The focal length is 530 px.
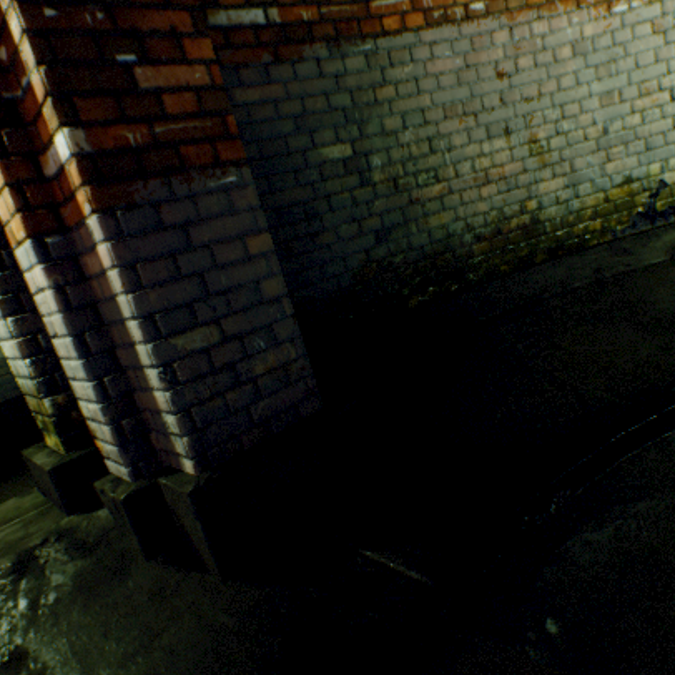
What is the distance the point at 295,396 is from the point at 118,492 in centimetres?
80

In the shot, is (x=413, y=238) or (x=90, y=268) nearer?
(x=90, y=268)

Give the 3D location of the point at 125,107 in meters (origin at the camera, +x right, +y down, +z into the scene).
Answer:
(-0.74, -0.80, 1.94)

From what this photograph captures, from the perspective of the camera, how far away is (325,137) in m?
3.23

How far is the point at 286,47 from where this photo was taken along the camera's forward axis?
309 cm

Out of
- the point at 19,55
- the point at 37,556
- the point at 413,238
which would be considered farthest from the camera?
the point at 413,238

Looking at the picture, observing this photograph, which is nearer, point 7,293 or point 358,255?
point 7,293

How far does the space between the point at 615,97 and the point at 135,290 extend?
3.63m

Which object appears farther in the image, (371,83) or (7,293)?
(371,83)

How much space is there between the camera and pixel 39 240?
200cm

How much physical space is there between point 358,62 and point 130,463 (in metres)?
2.64

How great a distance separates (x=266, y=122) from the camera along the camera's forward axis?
10.0 ft

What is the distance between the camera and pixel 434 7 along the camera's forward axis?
349cm

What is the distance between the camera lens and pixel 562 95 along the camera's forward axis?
381cm

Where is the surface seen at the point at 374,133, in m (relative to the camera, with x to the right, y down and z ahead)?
(0.24, -1.26, 3.41)

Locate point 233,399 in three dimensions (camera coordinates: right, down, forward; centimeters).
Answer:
(-42, 26, 215)

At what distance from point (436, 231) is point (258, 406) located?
6.58 ft

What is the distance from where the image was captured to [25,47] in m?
1.80

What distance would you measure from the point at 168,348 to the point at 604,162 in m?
3.46

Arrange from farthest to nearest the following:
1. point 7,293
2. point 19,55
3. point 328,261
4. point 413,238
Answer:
point 413,238
point 328,261
point 7,293
point 19,55

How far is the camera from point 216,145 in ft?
7.07

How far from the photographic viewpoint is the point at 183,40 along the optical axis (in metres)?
2.09

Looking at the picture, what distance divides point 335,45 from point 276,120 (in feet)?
2.01
